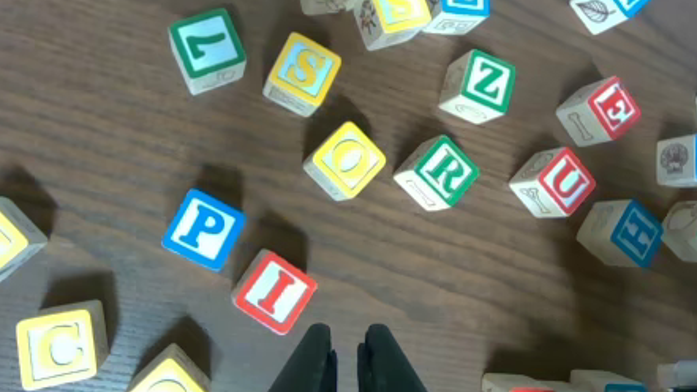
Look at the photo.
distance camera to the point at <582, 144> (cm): 33
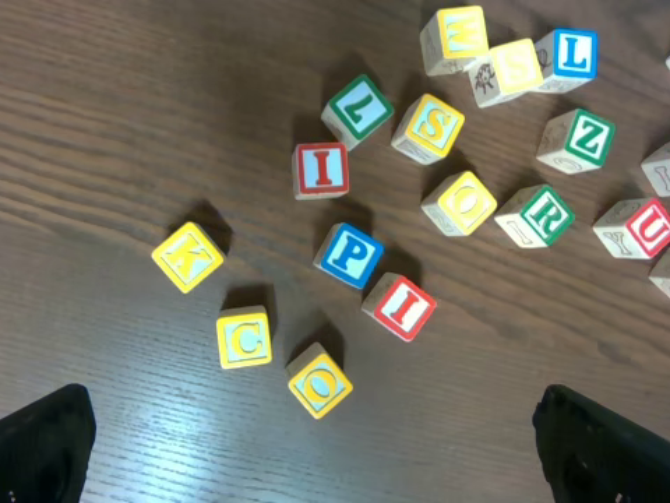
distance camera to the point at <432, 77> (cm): 31
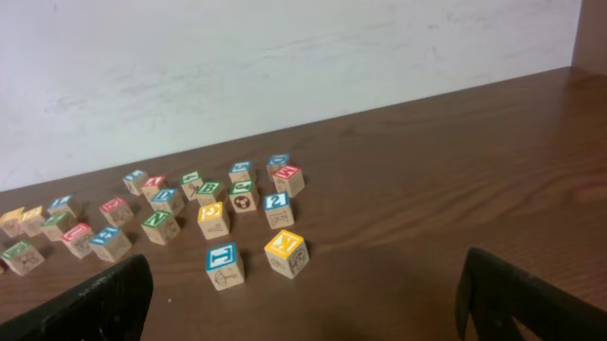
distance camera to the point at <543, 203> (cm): 32
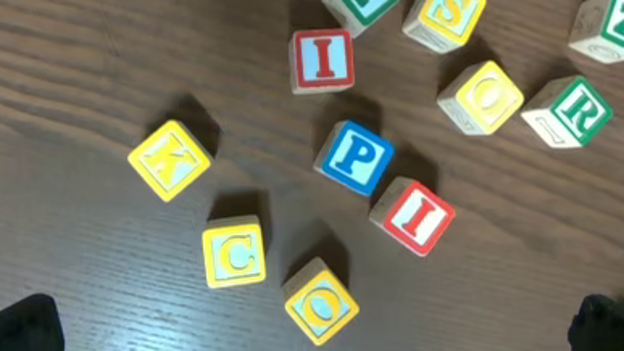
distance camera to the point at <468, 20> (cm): 27
